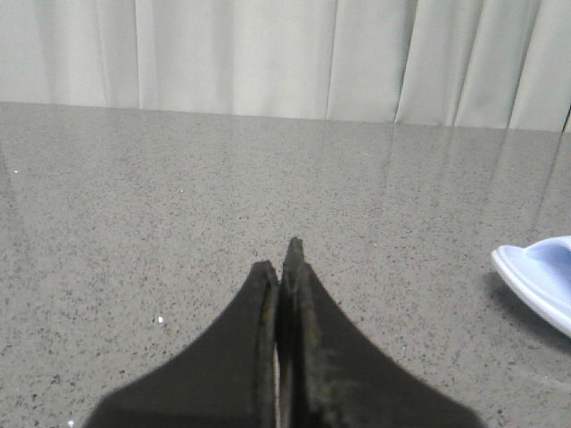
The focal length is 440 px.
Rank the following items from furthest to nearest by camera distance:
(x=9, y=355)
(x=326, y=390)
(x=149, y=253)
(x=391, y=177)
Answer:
1. (x=391, y=177)
2. (x=149, y=253)
3. (x=9, y=355)
4. (x=326, y=390)

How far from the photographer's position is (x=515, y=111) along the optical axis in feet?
2.441

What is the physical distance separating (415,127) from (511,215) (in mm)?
322

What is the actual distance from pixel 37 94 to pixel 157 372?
0.796 m

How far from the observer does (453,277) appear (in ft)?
1.130

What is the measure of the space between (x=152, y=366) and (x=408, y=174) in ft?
1.281

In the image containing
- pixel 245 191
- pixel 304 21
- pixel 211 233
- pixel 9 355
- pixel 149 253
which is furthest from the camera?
pixel 304 21

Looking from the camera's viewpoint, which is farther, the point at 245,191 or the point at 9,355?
the point at 245,191

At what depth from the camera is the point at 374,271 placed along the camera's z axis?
0.346m

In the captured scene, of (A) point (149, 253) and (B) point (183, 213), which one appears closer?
(A) point (149, 253)

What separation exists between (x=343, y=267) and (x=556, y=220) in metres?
0.248

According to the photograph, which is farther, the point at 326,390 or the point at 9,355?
the point at 9,355

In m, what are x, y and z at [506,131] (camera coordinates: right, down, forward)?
(0.372, -0.106, 0.745)

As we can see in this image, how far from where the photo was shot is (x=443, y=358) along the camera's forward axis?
26.7 cm

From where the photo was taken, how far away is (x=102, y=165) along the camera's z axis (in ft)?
1.710

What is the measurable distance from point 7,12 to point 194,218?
1.709ft

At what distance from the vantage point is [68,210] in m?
0.414

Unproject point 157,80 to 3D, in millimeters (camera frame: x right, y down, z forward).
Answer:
(-211, -186, 720)

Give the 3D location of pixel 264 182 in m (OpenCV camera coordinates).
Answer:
(-0.025, -0.013, 0.498)

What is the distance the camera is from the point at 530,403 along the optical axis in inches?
9.45

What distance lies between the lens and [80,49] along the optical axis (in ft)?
2.286

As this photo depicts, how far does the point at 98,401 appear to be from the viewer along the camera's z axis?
0.730ft

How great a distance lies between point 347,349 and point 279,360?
4.0 cm
